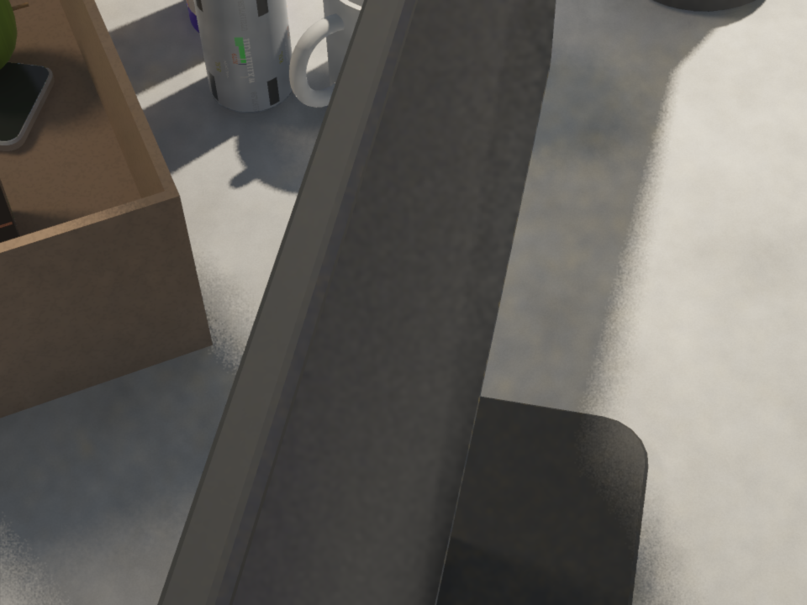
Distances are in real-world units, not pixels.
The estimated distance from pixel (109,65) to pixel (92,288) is 0.121 m.
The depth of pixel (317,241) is 0.237 m.
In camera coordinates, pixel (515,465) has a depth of 0.690 m.
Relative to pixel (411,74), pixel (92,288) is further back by 0.385 m.
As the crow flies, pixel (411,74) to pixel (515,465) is 0.420 m.
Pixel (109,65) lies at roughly 0.718 m from the camera.
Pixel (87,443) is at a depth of 0.715 m.
